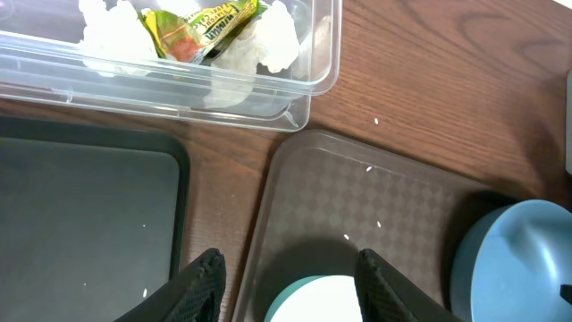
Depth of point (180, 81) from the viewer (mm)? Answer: Around 198 mm.
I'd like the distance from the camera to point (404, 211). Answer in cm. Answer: Around 31.3 cm.
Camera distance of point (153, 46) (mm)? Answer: Around 207 mm.
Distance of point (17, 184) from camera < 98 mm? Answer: No.
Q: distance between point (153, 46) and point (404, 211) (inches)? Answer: Around 11.1 in.
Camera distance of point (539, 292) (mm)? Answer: Around 350 mm.
